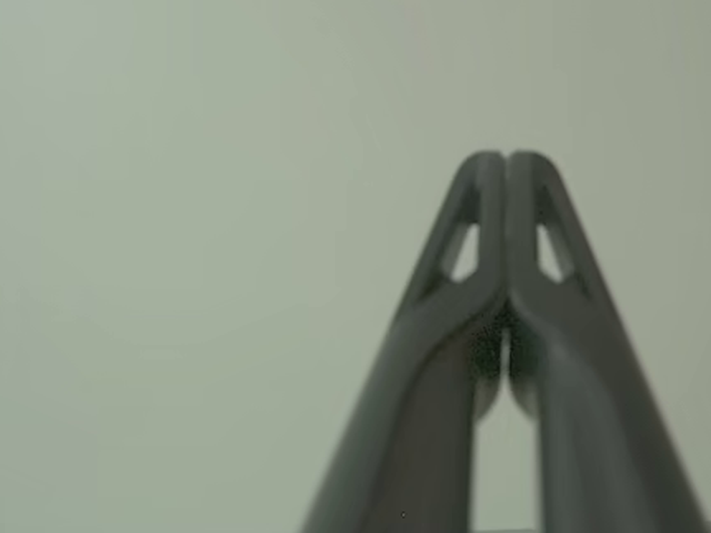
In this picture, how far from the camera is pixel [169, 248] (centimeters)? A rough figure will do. Maybe 80 centimeters.
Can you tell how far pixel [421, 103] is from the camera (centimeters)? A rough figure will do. Pixel [421, 103] sits about 68 centimeters away.
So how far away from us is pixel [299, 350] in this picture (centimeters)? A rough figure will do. About 85 centimeters.
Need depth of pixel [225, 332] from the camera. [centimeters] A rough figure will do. Roughly 85 centimeters from the viewpoint.
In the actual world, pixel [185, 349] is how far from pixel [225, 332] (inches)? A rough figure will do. They're about 2 inches apart.
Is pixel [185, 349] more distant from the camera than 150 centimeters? No.
